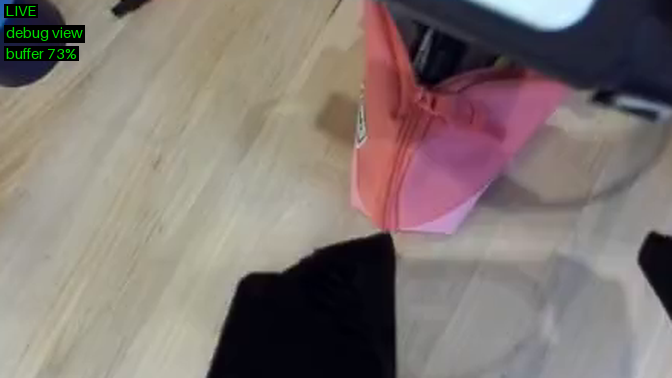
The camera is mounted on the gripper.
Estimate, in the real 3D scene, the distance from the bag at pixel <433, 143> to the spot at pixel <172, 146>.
20.8 centimetres

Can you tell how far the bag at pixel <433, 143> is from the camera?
30.6 centimetres

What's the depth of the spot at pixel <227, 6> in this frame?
44.1 centimetres

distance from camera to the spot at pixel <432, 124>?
30.1 centimetres

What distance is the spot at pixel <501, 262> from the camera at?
36.8 centimetres

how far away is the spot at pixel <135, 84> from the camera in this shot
43.8 centimetres

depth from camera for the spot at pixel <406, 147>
30.1 centimetres

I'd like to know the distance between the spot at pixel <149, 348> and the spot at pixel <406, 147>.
22.9 centimetres

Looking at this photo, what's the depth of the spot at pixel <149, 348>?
39.2 centimetres

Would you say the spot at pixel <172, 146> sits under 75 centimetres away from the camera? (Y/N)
Y

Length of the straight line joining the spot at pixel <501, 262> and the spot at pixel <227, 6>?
28.0 centimetres

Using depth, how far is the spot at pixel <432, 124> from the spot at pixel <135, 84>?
24.7 centimetres

